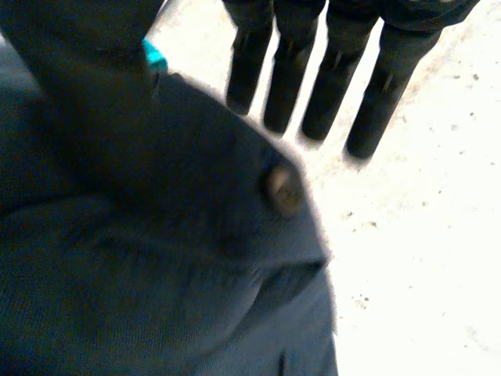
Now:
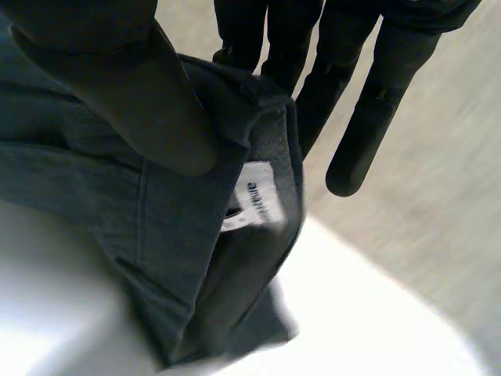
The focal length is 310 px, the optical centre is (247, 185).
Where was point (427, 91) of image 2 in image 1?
out of view
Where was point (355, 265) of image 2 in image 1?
out of view
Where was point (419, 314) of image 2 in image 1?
out of view
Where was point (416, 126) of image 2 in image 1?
out of view
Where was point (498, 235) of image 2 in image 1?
out of view
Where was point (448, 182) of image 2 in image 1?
out of view
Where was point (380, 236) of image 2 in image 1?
out of view
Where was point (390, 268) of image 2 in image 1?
out of view
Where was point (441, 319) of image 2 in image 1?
out of view
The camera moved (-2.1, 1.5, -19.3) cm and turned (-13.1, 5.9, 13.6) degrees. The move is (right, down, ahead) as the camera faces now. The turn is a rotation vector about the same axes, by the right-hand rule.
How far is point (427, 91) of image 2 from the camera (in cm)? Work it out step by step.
In image 1: out of view, so can't triangulate
Depth by eye ≈ 60.9 cm
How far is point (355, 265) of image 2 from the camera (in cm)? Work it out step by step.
In image 1: out of view, so can't triangulate
Depth by eye ≈ 65.4 cm
